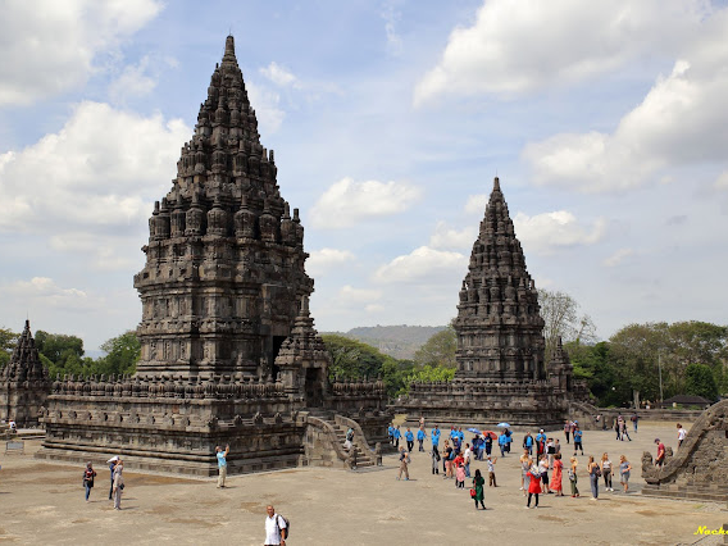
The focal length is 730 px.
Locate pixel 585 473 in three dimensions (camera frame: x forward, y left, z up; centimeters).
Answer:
(3193, -958, -869)

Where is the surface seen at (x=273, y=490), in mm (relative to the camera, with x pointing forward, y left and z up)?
(26628, 3286, -7898)

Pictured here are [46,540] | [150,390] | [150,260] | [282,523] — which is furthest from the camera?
[150,260]

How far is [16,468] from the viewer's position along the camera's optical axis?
109 feet

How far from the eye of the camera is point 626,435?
161 ft

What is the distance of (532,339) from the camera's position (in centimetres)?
6421

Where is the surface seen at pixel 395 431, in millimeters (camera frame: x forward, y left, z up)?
(40309, -1721, -8691)

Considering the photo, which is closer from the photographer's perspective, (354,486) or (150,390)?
(354,486)

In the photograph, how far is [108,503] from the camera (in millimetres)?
23760

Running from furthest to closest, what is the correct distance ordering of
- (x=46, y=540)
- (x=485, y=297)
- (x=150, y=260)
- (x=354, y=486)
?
1. (x=485, y=297)
2. (x=150, y=260)
3. (x=354, y=486)
4. (x=46, y=540)

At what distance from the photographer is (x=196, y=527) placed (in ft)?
66.6

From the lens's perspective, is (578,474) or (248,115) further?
(248,115)

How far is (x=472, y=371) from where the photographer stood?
211ft

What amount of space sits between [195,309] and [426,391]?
2850 centimetres

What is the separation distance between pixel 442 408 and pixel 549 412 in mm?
8532

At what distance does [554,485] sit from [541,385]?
3248 centimetres

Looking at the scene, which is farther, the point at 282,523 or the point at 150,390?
the point at 150,390

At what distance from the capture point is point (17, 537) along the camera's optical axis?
18907 millimetres

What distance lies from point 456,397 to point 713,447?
35.6 metres

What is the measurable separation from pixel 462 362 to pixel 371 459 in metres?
33.0

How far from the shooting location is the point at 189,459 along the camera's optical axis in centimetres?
3059

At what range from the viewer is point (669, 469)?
25.6 meters

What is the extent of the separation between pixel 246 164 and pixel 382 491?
2262cm
